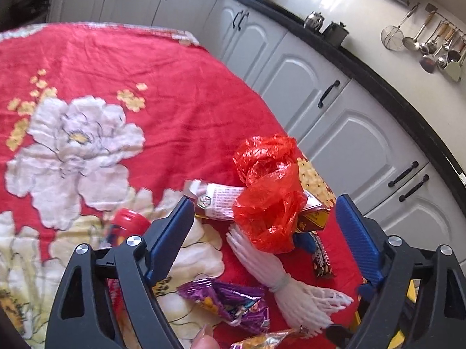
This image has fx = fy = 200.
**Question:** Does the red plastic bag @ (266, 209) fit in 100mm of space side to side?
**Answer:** Yes.

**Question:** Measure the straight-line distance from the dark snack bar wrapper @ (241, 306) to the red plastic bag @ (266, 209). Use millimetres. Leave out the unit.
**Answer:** 77

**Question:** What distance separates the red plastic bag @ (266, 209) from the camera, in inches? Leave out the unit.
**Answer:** 5.5

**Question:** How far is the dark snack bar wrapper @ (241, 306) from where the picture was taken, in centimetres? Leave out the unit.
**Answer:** 11.3

